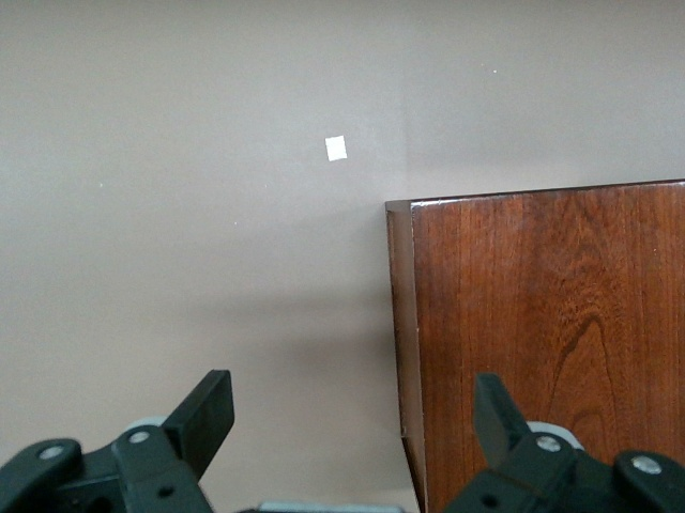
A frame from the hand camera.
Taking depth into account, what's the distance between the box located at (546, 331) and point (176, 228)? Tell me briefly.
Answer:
About 45 cm, straight-line.
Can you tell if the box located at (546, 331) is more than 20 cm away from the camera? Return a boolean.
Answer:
True
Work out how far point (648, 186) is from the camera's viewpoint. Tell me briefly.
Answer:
Somewhere near 35 cm.
